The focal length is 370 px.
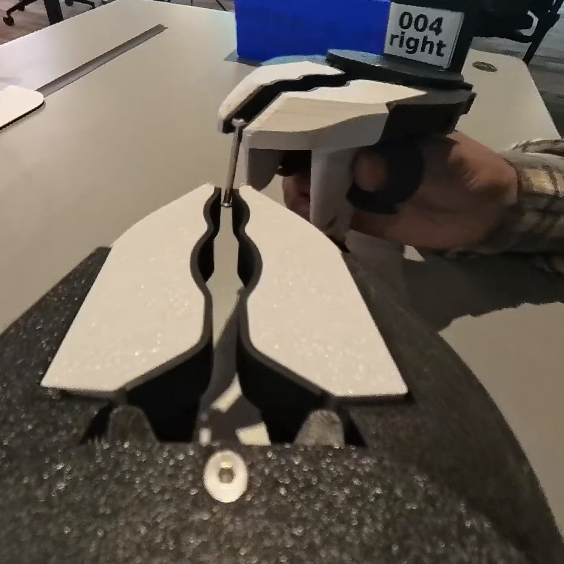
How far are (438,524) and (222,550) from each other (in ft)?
0.087

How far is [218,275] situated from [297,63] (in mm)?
147

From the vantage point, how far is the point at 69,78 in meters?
0.417

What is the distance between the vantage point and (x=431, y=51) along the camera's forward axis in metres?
0.202

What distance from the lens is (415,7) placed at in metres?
0.189

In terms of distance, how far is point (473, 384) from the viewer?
75mm

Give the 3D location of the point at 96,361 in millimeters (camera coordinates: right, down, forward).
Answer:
(-34, 14, 67)

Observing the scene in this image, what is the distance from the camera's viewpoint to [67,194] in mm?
292

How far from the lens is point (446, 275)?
11.66 inches

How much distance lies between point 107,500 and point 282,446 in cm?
2.4

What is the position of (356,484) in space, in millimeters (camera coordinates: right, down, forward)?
(9, 25, 56)

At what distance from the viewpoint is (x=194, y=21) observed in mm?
602

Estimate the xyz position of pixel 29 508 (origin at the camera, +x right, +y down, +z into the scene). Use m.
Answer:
(-0.032, 0.027, 0.047)

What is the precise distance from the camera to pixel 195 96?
424 mm

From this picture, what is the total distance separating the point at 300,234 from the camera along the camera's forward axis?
0.337 feet
